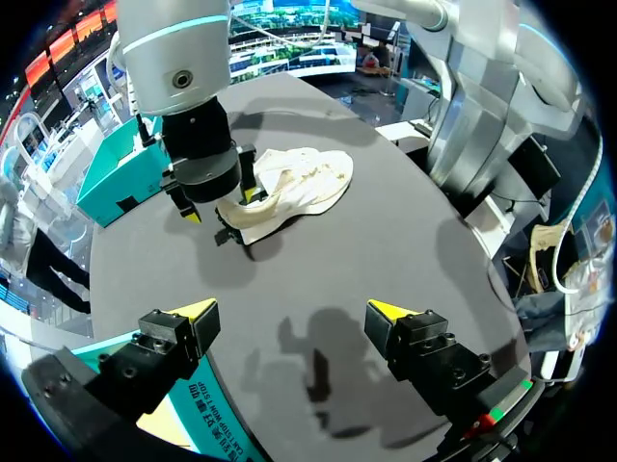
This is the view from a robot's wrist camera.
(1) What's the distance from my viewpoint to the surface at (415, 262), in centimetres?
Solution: Approximately 34.3 centimetres.
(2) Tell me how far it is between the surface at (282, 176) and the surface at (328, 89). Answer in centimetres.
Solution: Approximately 277.0 centimetres.
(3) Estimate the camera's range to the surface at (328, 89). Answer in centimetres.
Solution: Approximately 231.3 centimetres.
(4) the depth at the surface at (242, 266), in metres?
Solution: Approximately 0.354 metres.
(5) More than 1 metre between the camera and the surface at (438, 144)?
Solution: No.
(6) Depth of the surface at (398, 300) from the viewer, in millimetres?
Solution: Approximately 311 millimetres.
